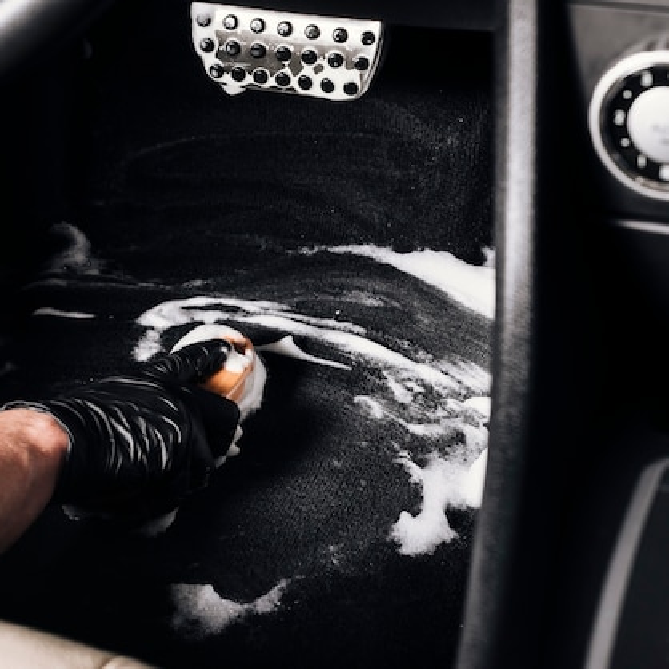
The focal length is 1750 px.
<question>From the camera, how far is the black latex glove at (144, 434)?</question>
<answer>1116 mm.</answer>
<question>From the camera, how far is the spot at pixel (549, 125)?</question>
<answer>738 mm.</answer>
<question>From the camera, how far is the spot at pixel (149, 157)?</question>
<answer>1308 mm.</answer>
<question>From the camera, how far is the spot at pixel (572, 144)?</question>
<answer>755 mm.</answer>
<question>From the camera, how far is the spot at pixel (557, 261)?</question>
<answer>753 mm.</answer>
